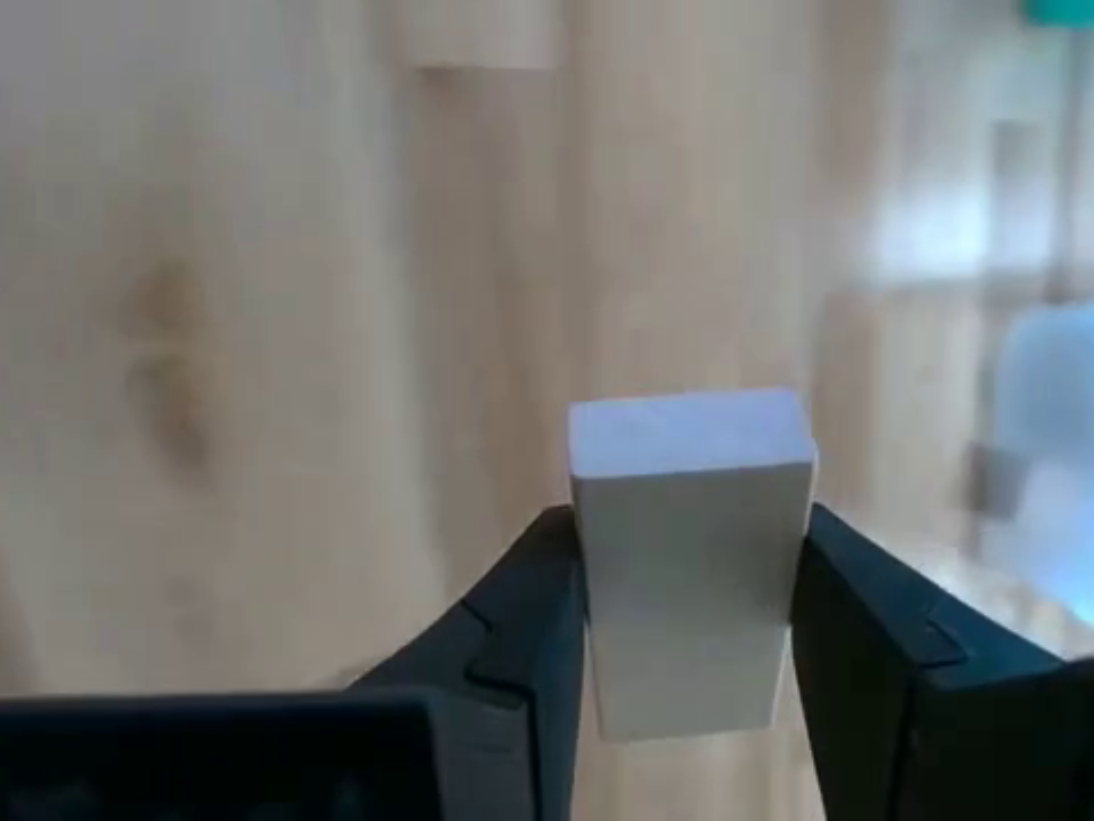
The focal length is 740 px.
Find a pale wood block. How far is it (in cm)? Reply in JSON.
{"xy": [484, 35], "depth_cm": 17.4}
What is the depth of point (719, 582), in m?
0.099
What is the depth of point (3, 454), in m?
0.145
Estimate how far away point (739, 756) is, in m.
0.279
